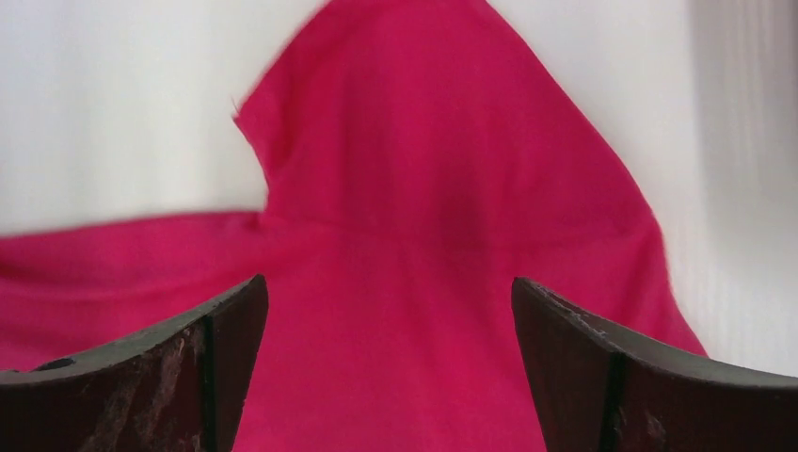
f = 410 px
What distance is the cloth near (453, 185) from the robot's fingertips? About 10 cm
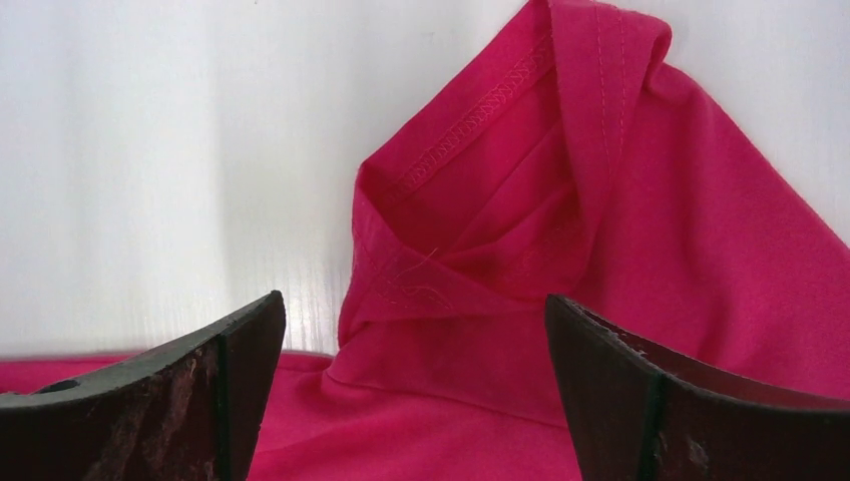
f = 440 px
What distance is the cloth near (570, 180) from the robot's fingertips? About 7 cm
